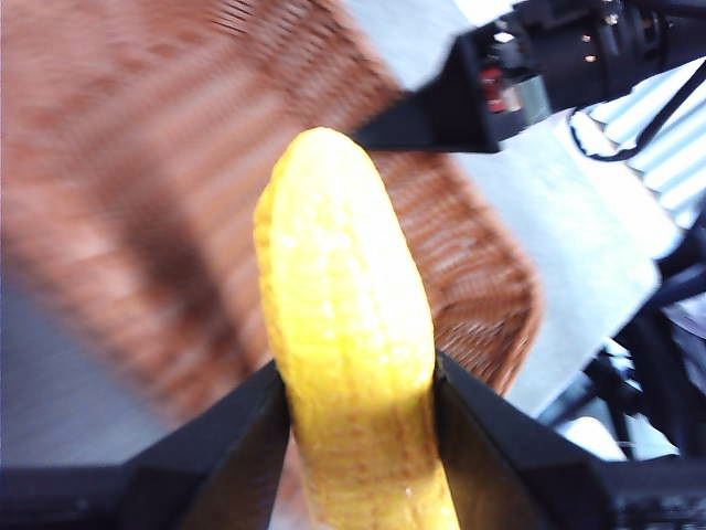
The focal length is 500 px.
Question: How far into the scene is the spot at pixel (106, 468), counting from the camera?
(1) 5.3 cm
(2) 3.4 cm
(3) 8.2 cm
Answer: (3)

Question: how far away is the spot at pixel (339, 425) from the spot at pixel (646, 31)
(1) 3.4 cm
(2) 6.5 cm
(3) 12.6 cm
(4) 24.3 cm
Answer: (4)

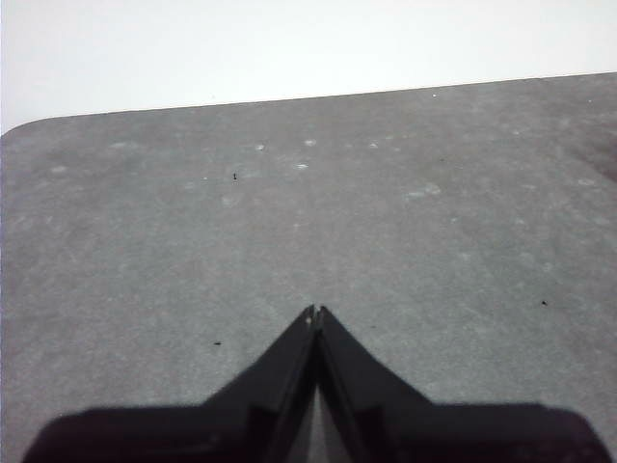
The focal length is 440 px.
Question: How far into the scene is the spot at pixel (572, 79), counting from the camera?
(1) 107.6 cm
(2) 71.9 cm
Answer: (2)

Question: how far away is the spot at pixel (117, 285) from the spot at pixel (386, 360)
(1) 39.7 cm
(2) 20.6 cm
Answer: (2)

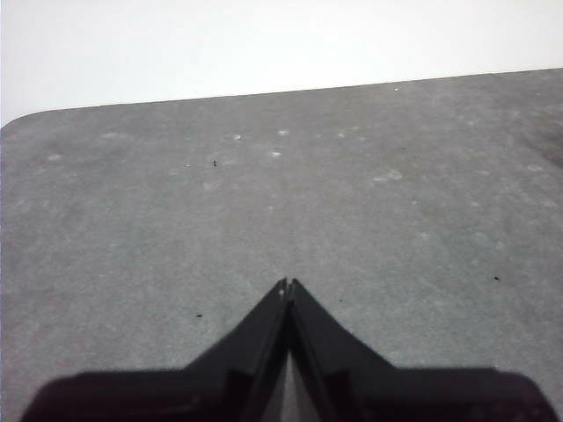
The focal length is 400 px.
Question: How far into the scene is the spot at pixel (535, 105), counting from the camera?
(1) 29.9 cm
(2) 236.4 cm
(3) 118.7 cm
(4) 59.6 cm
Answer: (4)

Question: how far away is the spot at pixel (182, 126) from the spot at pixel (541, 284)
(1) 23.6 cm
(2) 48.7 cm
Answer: (2)

